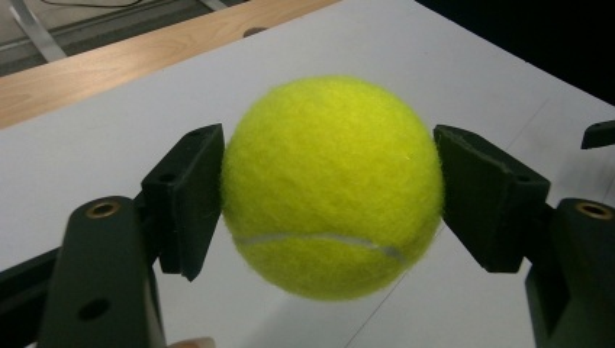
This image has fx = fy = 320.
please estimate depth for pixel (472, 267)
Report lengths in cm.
23.8
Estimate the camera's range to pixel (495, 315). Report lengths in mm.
219
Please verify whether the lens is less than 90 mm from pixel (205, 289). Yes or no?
no
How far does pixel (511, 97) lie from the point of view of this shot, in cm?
38.0
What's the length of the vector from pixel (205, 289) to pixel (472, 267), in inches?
7.7
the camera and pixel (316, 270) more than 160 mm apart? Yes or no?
no
